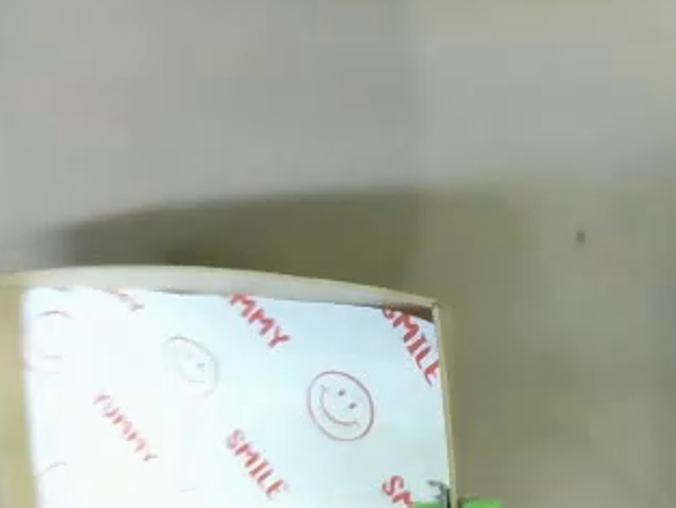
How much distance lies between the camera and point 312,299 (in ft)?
0.53

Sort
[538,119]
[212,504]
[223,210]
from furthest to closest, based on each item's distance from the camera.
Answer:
1. [223,210]
2. [538,119]
3. [212,504]

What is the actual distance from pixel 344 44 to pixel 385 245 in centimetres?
5.5

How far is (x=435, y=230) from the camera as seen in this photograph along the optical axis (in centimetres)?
20.7

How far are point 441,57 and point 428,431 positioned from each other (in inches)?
3.80

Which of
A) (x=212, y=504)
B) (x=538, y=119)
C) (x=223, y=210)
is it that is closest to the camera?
(x=212, y=504)

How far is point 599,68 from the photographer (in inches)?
7.51

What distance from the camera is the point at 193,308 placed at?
0.557ft

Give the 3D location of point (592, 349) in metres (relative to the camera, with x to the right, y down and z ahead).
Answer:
(0.069, 0.025, 0.204)

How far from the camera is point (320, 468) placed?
0.17 meters

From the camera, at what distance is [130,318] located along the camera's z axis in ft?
0.58

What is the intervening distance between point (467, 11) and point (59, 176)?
12.6cm

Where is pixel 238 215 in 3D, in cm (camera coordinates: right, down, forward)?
(-2.8, -1.1, 21.7)

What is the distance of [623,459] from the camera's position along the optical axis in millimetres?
208

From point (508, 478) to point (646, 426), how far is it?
0.04 m

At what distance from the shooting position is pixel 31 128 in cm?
22.5

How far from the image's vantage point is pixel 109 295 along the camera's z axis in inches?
7.03

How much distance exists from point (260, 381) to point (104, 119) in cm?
9.9

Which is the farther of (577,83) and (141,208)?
(141,208)

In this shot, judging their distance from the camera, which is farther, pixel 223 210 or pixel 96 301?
pixel 223 210

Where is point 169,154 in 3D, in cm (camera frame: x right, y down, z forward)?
(-4.8, -2.8, 21.8)

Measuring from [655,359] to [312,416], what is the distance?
0.10m

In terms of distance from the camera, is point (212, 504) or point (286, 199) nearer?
point (212, 504)
